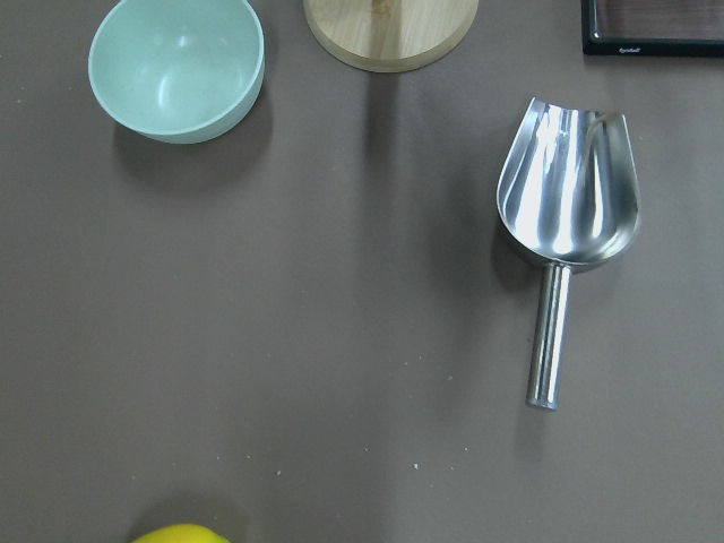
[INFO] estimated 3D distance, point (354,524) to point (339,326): 13.8 cm
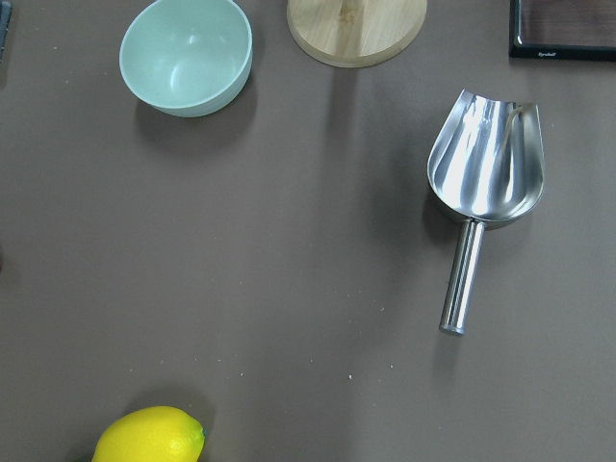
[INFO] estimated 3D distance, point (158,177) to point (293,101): 16.2 cm
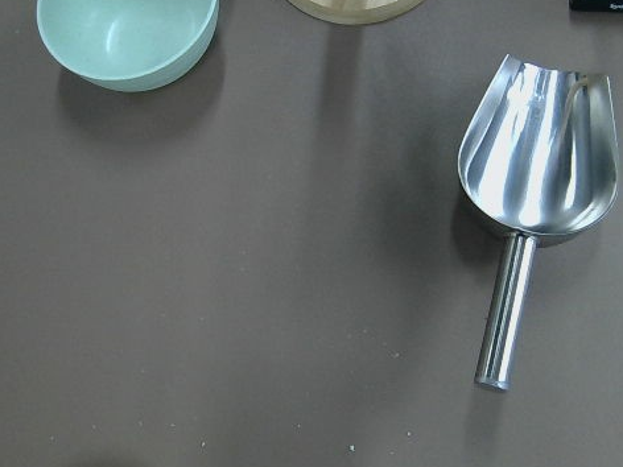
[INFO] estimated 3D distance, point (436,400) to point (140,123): 29.6 cm
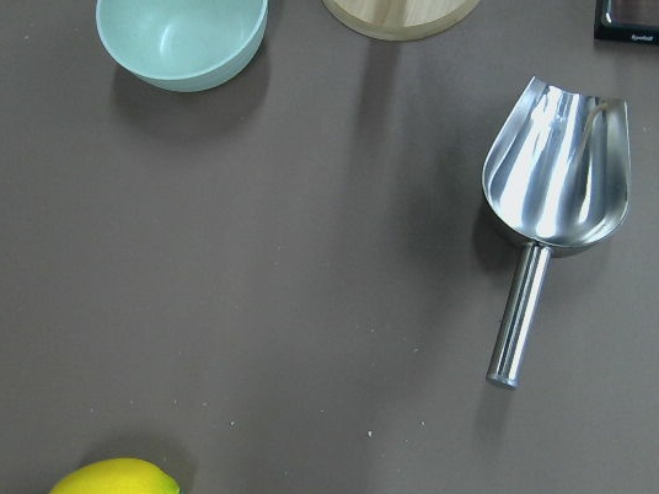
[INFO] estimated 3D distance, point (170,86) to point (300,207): 13.8 cm
